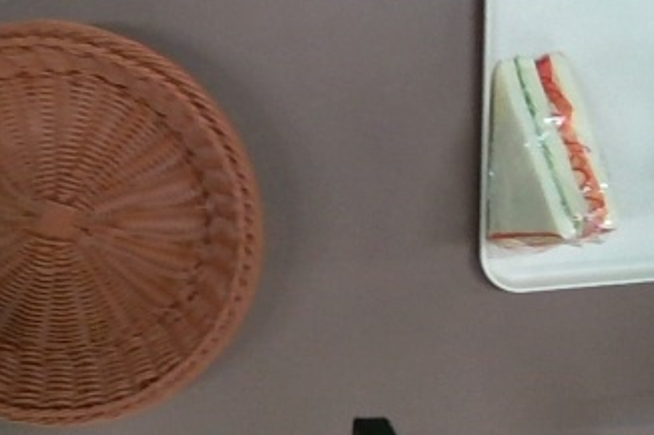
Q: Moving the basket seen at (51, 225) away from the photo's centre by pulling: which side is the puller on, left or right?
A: Left.
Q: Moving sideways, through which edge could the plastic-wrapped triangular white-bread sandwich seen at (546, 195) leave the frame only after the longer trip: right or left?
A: Left.
